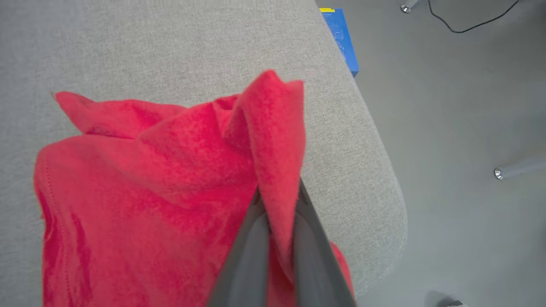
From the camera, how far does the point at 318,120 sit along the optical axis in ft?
0.733

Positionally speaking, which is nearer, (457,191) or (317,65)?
(317,65)

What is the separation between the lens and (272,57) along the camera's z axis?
0.232 metres

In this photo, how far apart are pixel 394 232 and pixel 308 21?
0.261 m

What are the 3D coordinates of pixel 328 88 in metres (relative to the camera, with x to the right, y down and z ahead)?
(0.063, -0.072, 0.236)

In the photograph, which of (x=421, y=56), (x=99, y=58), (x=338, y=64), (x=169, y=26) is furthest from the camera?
(x=421, y=56)

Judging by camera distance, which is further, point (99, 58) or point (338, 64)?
point (338, 64)

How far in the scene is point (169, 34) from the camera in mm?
216

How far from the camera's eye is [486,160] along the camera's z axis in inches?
31.00

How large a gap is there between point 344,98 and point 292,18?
120 millimetres

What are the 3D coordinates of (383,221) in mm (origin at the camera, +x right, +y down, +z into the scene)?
(111, 70, 208)

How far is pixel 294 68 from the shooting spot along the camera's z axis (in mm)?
233

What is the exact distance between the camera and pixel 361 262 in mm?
193

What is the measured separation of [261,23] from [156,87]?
0.454 ft

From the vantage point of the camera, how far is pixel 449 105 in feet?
2.867

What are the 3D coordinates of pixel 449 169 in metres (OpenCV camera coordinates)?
(0.689, 0.072, 0.798)

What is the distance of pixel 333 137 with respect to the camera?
0.222 m

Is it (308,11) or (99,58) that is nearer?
(99,58)

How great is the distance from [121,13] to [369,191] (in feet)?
1.050

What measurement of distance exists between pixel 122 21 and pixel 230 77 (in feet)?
0.422

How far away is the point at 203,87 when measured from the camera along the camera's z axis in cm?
20.7

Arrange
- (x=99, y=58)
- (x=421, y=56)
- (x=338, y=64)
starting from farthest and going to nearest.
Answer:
(x=421, y=56) → (x=338, y=64) → (x=99, y=58)

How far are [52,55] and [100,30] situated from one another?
5.1cm
